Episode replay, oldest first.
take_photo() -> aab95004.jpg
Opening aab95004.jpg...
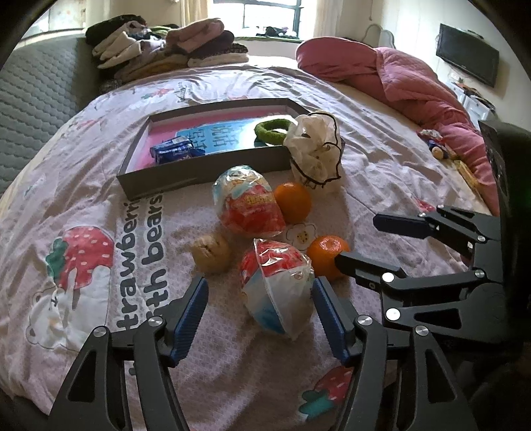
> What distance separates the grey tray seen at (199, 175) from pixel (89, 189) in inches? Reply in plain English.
A straight line from the grey tray seen at (199, 175) to pixel (89, 189) would be 7.5 in long.
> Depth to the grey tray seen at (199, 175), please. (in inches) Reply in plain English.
The z-distance from the camera to the grey tray seen at (199, 175) is 9.1 in.
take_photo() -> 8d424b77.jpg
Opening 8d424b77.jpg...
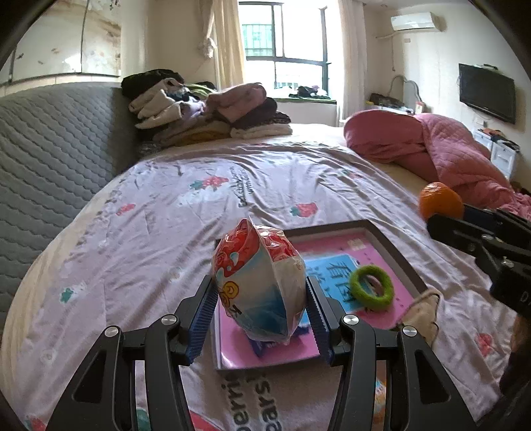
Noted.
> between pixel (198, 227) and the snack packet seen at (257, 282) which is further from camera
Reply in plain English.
Measured from the camera, the farther of pixel (198, 227) and the snack packet seen at (257, 282) is pixel (198, 227).
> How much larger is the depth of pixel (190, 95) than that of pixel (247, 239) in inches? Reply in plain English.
How much farther pixel (190, 95) is than pixel (247, 239) from the camera: 43.2 in.
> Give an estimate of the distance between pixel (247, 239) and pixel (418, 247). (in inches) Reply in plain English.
Straight-line distance, pixel (247, 239) to pixel (418, 247): 15.7 in.
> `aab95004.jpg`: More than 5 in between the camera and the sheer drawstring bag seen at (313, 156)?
Yes
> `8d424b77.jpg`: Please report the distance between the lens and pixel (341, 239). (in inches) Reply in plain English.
Along the camera's viewing axis, pixel (341, 239) is 14.8 in out.
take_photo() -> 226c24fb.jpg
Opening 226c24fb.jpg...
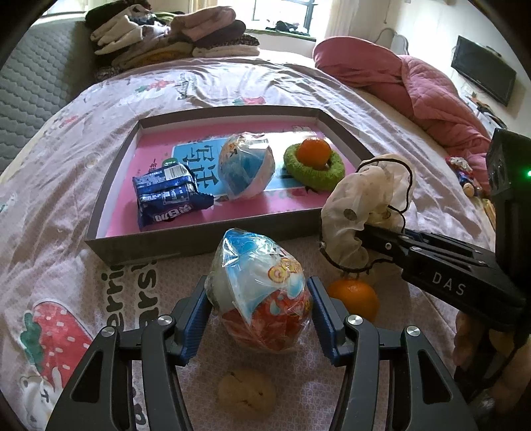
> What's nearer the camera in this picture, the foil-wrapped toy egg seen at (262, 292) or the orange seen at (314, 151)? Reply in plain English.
Depth-wise, of the foil-wrapped toy egg seen at (262, 292) and the orange seen at (314, 151), the nearer is the foil-wrapped toy egg.
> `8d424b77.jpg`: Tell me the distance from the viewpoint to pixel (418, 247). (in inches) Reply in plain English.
The distance between the lens and pixel (418, 247) is 13.0 in.
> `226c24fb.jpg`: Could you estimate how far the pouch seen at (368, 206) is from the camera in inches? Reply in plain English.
Measured from the camera, the pouch seen at (368, 206) is 4.8 in away.
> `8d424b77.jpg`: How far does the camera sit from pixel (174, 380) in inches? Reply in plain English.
Pixel (174, 380) is at a depth of 1.8 in.
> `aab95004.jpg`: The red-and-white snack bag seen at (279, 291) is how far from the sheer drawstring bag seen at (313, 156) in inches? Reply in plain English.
The sheer drawstring bag seen at (313, 156) and the red-and-white snack bag seen at (279, 291) sit about 5.5 in from each other.
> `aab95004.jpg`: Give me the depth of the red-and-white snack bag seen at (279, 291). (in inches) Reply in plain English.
Measured from the camera, the red-and-white snack bag seen at (279, 291) is 4.5 in away.
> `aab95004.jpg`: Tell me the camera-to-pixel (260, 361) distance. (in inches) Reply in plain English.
The distance between the lens and pixel (260, 361) is 4.8 in.
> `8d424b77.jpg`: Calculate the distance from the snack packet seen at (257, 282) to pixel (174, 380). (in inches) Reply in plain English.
Measured in 3D, the distance from the snack packet seen at (257, 282) to pixel (174, 380) is 2.2 in.
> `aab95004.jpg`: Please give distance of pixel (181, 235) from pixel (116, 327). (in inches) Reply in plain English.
The segment joining pixel (181, 235) and pixel (116, 327) has a length of 4.2 in.
